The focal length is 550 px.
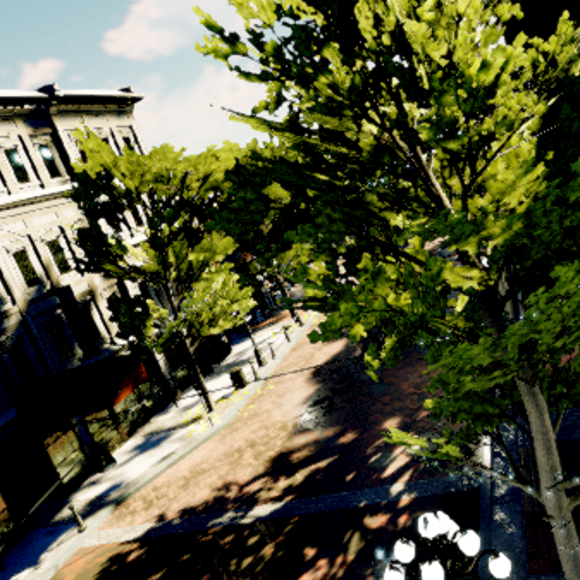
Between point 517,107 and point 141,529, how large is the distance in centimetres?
1572

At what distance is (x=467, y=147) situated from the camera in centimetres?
599

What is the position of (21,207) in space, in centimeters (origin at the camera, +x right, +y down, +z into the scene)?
(-976, -317, 2175)

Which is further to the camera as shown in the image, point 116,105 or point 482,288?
point 116,105

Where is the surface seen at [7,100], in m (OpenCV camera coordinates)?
(-10.44, -7.23, 21.83)

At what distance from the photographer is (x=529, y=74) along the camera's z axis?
1433 centimetres

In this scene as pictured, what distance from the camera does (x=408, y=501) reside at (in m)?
12.9

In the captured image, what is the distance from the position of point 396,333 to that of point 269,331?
2609 centimetres

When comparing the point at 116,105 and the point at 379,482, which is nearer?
the point at 379,482

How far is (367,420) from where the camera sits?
1739cm

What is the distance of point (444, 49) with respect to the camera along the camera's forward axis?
200 inches

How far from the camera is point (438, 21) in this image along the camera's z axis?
554 centimetres

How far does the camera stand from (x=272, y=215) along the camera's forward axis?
31.2 meters

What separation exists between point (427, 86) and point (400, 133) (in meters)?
2.83

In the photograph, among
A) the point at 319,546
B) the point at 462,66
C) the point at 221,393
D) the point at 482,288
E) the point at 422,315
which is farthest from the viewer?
the point at 221,393

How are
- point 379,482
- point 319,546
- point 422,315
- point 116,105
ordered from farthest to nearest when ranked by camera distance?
1. point 116,105
2. point 379,482
3. point 319,546
4. point 422,315

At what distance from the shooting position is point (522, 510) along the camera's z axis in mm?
10884

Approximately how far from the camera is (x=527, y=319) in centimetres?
566

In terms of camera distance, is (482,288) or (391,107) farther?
(391,107)

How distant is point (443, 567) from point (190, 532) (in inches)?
421

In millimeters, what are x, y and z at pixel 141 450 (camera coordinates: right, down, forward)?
(-5380, 5945, 22263)

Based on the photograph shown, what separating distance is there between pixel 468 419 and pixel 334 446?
8.42m

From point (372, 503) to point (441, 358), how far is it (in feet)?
27.4
